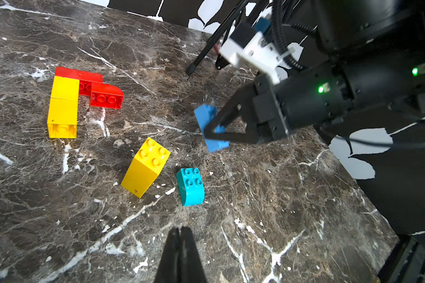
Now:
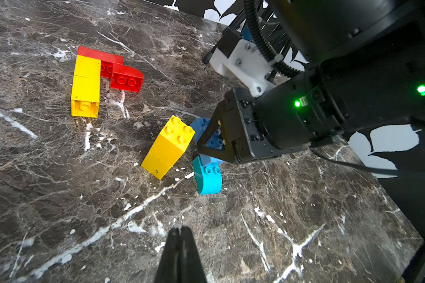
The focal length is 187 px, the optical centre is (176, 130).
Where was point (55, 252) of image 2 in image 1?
[30, 282]
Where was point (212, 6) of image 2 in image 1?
[196, 16]
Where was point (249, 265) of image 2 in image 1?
[228, 279]
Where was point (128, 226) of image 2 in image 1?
[106, 248]
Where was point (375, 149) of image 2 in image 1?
[354, 152]
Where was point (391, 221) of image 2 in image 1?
[369, 222]
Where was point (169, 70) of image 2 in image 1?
[151, 83]
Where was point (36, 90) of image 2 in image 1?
[13, 113]
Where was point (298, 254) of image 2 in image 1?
[277, 263]
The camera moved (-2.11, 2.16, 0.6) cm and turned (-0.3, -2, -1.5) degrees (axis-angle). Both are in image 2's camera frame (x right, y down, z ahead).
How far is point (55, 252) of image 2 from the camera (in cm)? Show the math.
In image 1: (30, 282)
Lens distortion: small, but non-square pixels can throw off triangulation
Depth by eye: about 16.9 cm
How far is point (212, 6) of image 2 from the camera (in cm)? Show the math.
In image 1: (196, 16)
Lens distortion: small, but non-square pixels can throw off triangulation
Depth by eye: about 60.7 cm
